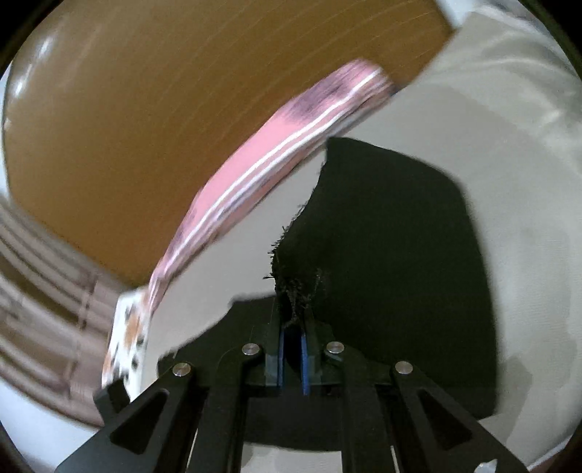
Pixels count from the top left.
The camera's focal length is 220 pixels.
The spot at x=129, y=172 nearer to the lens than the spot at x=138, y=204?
Yep
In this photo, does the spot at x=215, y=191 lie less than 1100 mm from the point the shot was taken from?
Yep
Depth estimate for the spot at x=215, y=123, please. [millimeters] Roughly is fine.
The spot at x=215, y=123 has a depth from the camera of 527 mm.
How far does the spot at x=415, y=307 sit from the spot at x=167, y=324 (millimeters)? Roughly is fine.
The vector from the spot at x=167, y=324 to the spot at x=415, y=307 has a length of 694 mm.
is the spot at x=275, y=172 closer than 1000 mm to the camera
Yep
